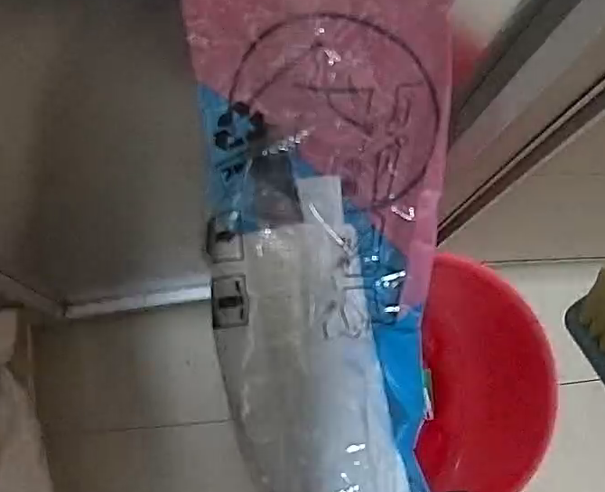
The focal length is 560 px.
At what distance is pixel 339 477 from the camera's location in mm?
90

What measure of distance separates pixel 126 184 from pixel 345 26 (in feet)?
0.76

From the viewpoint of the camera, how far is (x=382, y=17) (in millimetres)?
87

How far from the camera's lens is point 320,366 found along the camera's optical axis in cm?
9.2

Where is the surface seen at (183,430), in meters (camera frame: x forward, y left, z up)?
(0.577, 0.136, -0.199)

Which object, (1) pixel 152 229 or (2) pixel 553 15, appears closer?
(2) pixel 553 15

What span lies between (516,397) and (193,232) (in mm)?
296

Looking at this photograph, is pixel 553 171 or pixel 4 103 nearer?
pixel 4 103

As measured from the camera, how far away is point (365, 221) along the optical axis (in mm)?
98

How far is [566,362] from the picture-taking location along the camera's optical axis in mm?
643

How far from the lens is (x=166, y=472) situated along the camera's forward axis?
561 millimetres

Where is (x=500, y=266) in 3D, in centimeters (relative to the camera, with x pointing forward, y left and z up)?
(66.3, -24.9, -2.1)

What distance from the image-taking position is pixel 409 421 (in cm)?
10.5

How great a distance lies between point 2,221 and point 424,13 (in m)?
0.30

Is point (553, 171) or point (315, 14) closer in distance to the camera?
point (315, 14)

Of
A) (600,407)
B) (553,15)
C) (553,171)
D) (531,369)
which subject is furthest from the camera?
(600,407)

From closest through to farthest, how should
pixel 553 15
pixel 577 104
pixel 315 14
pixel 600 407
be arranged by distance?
1. pixel 315 14
2. pixel 553 15
3. pixel 577 104
4. pixel 600 407

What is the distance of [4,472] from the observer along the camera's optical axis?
40.8 centimetres

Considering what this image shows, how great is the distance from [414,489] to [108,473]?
0.55 m

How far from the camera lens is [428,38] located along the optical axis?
0.293 ft

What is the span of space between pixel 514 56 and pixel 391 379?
0.491 ft

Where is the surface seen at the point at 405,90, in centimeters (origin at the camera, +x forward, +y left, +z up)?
(9.2, -1.7, 2.8)

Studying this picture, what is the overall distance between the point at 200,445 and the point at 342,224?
540 mm
